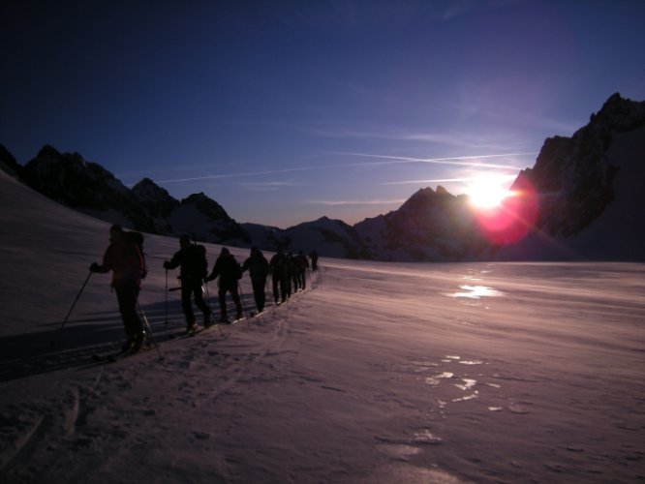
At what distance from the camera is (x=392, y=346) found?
7379 millimetres

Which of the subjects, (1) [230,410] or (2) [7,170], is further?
(2) [7,170]

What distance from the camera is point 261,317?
10.9m

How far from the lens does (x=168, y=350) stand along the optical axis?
6.52 m

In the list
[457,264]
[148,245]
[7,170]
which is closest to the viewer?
[148,245]

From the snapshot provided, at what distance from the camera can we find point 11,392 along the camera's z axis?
4.40 meters

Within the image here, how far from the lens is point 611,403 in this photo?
4.80 metres

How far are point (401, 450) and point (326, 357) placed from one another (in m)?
3.13

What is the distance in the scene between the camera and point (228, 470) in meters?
2.94

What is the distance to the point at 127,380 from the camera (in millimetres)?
4879

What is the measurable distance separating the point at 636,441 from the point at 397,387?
241cm

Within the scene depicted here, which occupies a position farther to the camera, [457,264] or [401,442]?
[457,264]

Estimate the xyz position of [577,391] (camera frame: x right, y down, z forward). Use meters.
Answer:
(3.42, 2.00, 5.15)

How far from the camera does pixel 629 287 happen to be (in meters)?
27.6

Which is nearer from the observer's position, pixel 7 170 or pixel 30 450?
pixel 30 450

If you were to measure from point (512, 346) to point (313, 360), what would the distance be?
453 cm

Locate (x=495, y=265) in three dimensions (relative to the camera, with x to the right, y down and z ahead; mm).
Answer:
(28562, 3920, 63562)

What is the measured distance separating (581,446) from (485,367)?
256 cm

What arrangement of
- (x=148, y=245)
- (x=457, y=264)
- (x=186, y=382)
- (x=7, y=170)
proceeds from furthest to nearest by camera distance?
(x=457, y=264) > (x=7, y=170) > (x=148, y=245) > (x=186, y=382)

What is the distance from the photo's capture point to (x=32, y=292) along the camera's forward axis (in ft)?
30.7

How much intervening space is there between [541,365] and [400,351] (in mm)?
2328

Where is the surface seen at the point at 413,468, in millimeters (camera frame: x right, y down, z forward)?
(712, 1786, 3025)

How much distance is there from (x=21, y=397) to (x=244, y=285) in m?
15.2
